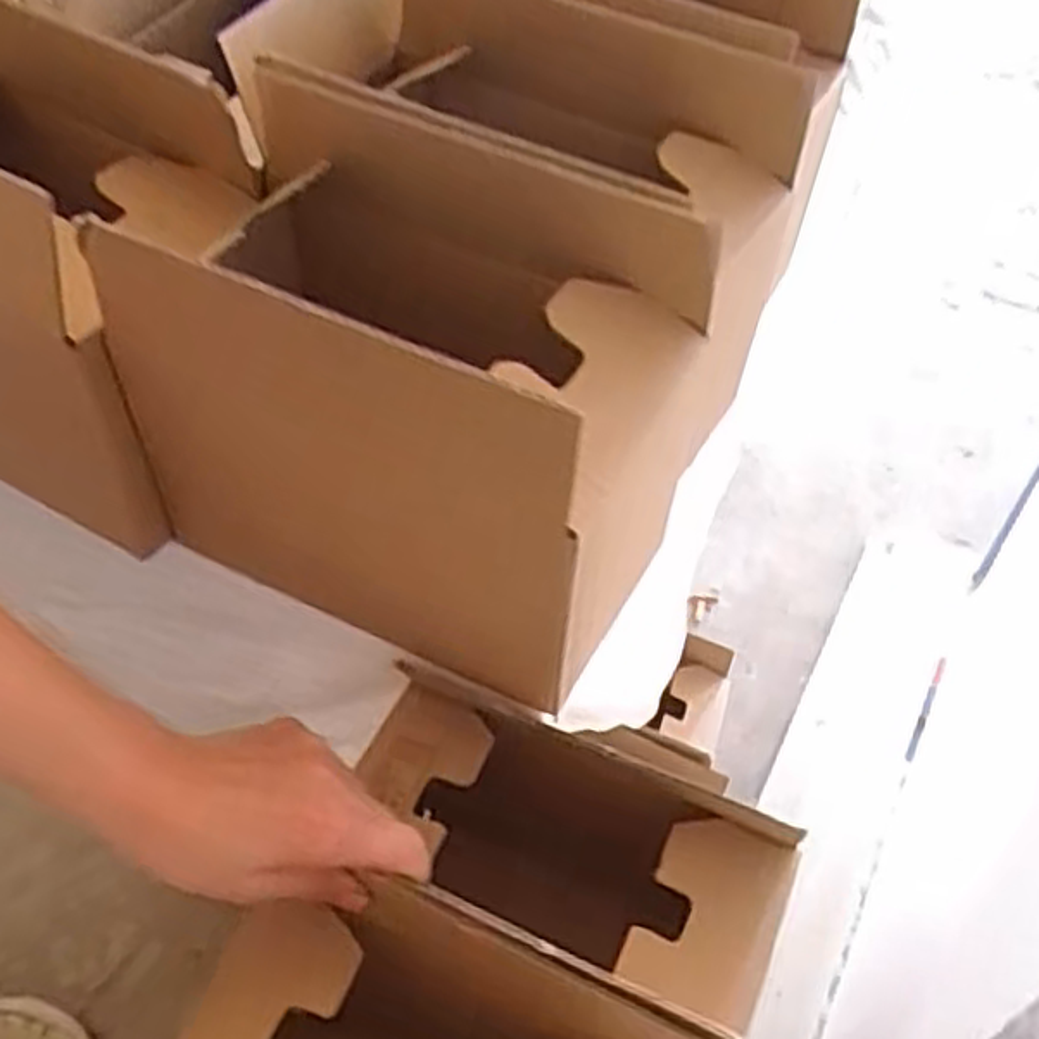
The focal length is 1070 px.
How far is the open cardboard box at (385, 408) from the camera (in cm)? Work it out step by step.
Edges: (82, 242), (669, 509)
Physical span ≈ 31.0 cm
Apparent span = √((669 - 82)² + (509 - 242)²) = 645 px
Distance = focal length × physical span / apparent span = 1070 × 31.0 / 645 = 51.4 cm
